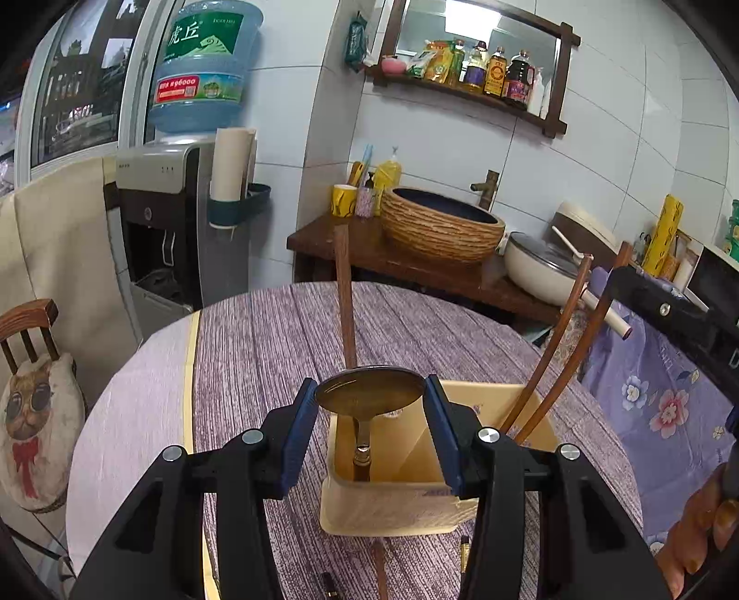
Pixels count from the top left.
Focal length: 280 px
Report the point-to-point distance between the spot at (385, 130) and the spot at (328, 309). Report lengths in mm. Digits only.
Answer:
815
The spot at (328, 309) — depth in mm? Digits only.
Answer:
469
What distance is the spot at (533, 97) from the camera at in mm? Digits only.
Answer:
645
